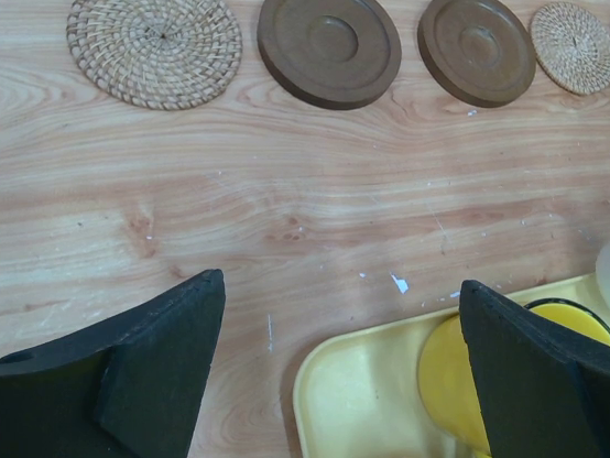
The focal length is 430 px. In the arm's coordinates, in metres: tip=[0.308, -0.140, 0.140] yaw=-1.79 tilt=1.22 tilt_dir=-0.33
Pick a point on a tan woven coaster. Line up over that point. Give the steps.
Tan woven coaster: at (153, 36)
Going straight down, the gripper lands at: (284, 325)
Gap right in the picture ≈ -0.102 m
Gap up in the picture ≈ 0.181 m
Picture right, in the arm's axes = (cos(yaw), sin(yaw)) = (cos(-1.79), sin(-1.79)) = (-0.217, -0.976)
Picture up, in the arm's axes = (-sin(yaw), cos(yaw)) = (0.976, -0.217)
Move = gap right · picture right + gap up · picture up = -0.102 · (-0.217, -0.976) + 0.181 · (0.976, -0.217) = (0.199, 0.060) m
New position = tip + move = (0.308, -0.140) + (0.199, 0.060) = (0.507, -0.080) m
Length of the move = √(0.199² + 0.060²) = 0.208 m
Lined up already (within 0.02 m)? 0.208 ≥ 0.02, so no
